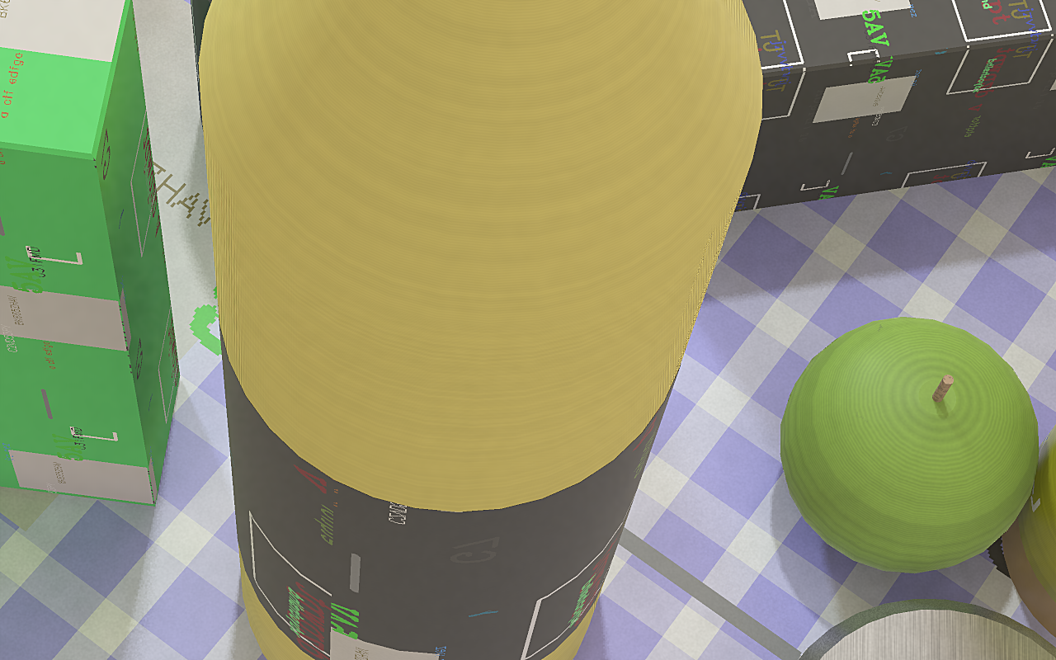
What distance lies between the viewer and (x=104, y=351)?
1.588ft

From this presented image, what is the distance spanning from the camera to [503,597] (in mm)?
455

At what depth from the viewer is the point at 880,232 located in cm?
61.7

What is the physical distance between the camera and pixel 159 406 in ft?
1.79

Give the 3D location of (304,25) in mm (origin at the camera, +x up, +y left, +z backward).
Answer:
(43, 32, -324)

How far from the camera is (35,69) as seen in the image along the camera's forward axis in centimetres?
41.5

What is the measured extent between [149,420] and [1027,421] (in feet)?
0.68

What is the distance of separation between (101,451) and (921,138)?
0.23 meters

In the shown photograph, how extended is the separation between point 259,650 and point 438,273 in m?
0.24

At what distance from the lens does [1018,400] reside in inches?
21.36

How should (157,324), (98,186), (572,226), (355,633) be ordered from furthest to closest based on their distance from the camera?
(157,324), (355,633), (98,186), (572,226)

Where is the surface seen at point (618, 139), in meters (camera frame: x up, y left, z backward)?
(0.027, -0.013, -0.324)

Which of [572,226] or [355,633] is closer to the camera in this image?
[572,226]

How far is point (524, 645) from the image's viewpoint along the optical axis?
0.49 meters

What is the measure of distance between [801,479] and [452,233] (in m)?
0.24

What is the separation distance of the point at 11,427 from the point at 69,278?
8.6 centimetres

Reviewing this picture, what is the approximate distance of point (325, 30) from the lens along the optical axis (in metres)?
0.32

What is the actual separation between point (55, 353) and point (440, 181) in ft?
0.62

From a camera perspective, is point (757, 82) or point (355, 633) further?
point (355, 633)

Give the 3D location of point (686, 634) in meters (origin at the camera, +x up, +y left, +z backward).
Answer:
(-0.075, -0.039, -0.563)

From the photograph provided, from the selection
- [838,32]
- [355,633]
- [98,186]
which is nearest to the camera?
[98,186]

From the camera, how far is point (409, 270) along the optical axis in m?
0.33
